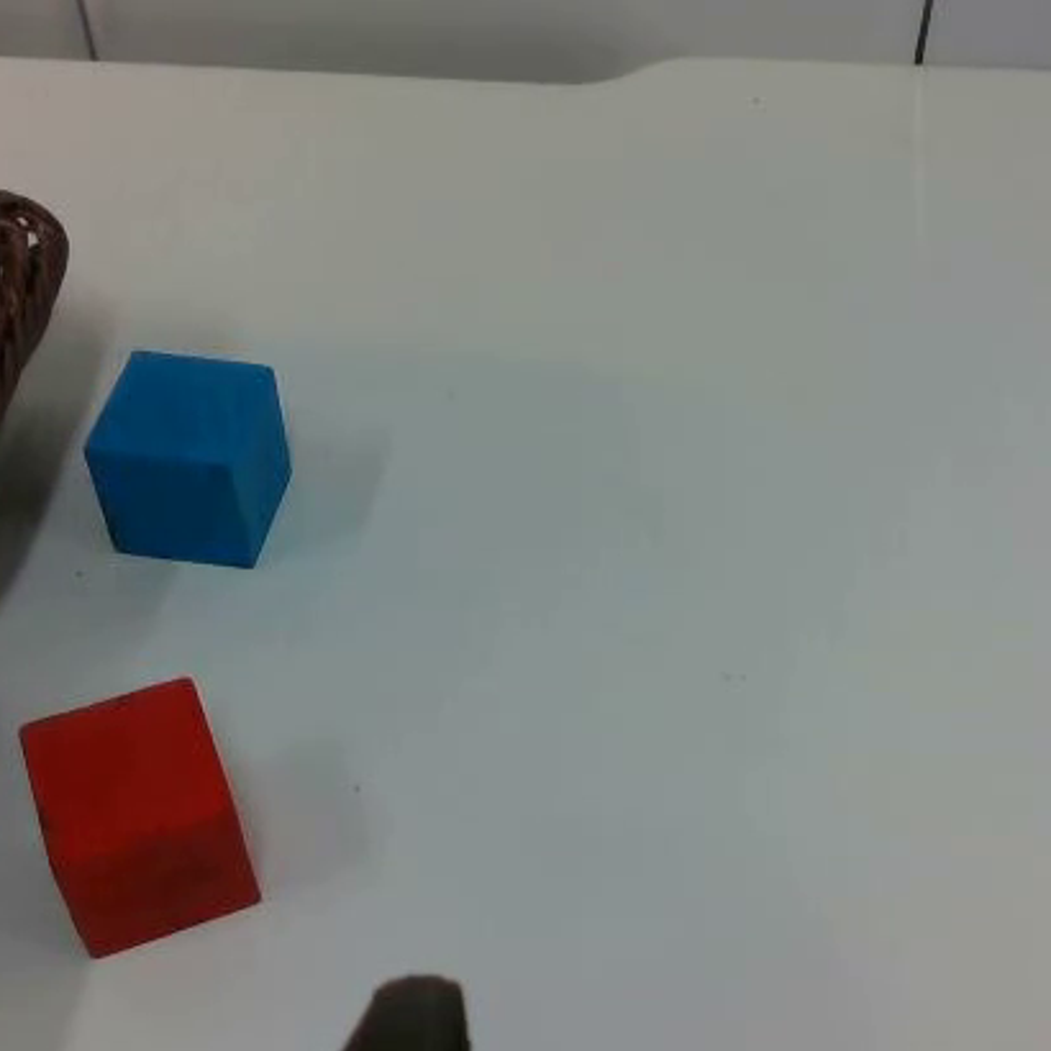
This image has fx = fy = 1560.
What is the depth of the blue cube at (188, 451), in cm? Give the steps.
Physical size: about 6.8 cm
Endpoints: (176, 561), (200, 357)
Size in the image = sqrt((200 - 176)^2 + (561 - 357)^2) = 205 px
Distance from the camera = focal length * physical size / size in the image = 1560 * 6.8 / 205 = 51.7 cm
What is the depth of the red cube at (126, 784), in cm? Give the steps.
Physical size: about 6.6 cm
Endpoints: (99, 702), (175, 931)
Size in the image = sqrt((175 - 99)^2 + (931 - 702)^2) = 241 px
Distance from the camera = focal length * physical size / size in the image = 1560 * 6.6 / 241 = 42.7 cm
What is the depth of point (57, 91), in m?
0.721
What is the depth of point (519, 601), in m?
0.512
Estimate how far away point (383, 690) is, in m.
0.488
